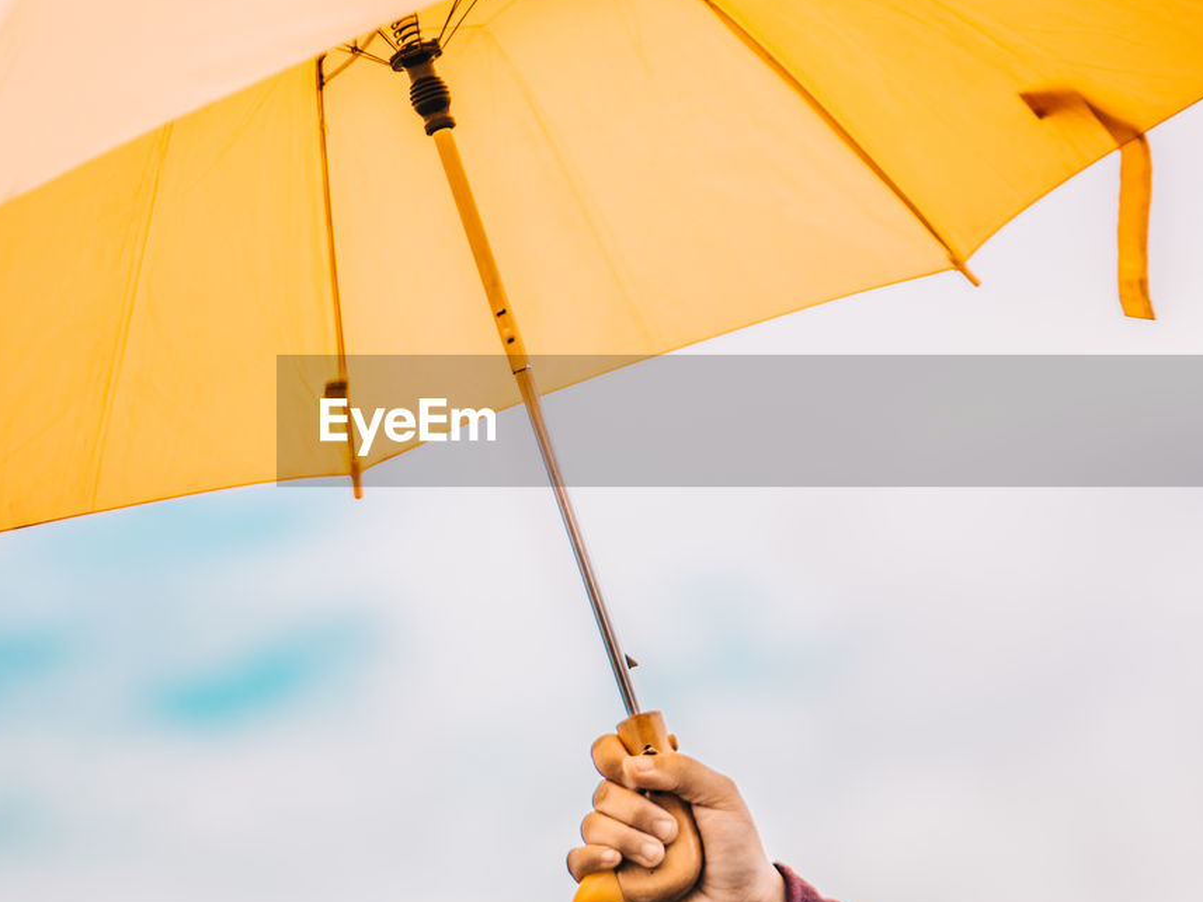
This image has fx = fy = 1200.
Prompt: Hey, how wide's the umbrella strap? Reply in plain English.
Response: 17 mm

Prompt: Tell me the distance from the viewpoint to the umbrella rib @ <334, 268>. Reply in plain English.
Response: About 713 mm.

